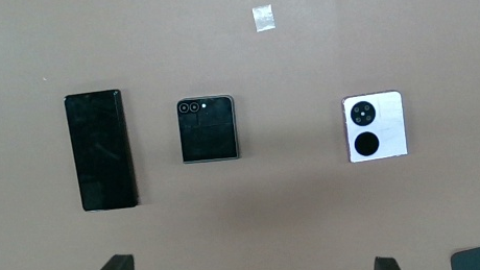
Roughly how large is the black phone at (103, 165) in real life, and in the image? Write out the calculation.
Real size ≈ 15.5 cm
Edges: (91, 93), (111, 208)
Size in the image = sqrt((111 - 91)^2 + (208 - 93)^2) = 117 px
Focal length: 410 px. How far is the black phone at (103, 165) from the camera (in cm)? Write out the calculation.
Depth = focal length * real size / size in the image = 410 * 15.5 / 117 = 54.3 cm
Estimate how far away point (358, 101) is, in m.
0.523
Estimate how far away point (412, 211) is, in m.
0.545
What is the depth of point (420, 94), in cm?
52.5
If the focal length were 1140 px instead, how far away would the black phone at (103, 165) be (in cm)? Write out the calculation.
Depth = focal length * real size / size in the image = 1140 * 15.5 / 117 = 151.0 cm
